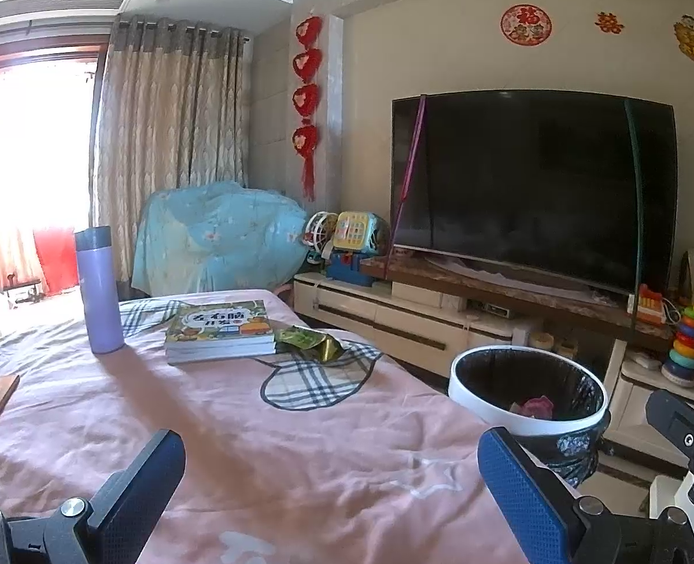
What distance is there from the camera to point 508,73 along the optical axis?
1214mm

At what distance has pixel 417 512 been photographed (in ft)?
0.675

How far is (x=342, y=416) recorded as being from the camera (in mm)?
327

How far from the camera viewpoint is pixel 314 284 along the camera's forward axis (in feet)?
5.615

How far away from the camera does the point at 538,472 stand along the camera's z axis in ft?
0.237

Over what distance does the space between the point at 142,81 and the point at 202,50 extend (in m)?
0.520

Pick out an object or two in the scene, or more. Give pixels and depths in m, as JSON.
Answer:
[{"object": "purple flask", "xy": [99, 291], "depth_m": 0.430}, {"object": "white-rimmed trash bin", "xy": [466, 401], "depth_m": 0.326}, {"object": "picture book", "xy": [220, 332], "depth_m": 0.474}, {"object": "TV", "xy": [530, 187], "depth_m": 1.157}, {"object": "green-gold crumpled wrapper", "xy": [310, 342], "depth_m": 0.459}, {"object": "pink tablecloth", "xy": [269, 482], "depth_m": 0.232}]

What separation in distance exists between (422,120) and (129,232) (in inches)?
74.35

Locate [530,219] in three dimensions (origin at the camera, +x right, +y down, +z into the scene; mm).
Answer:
(676, -248, 1185)

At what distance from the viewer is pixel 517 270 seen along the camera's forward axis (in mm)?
1263

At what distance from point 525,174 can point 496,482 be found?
1.321 meters

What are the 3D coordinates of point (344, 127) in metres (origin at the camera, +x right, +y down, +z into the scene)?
(-0.007, -0.888, 1.905)

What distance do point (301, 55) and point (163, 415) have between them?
2.152 m

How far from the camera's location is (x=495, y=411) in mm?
294

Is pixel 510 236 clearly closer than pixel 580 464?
No

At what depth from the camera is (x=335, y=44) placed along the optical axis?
1772 millimetres

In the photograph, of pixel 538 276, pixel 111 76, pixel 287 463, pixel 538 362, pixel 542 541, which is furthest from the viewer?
pixel 111 76

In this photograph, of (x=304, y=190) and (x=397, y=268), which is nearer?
(x=397, y=268)
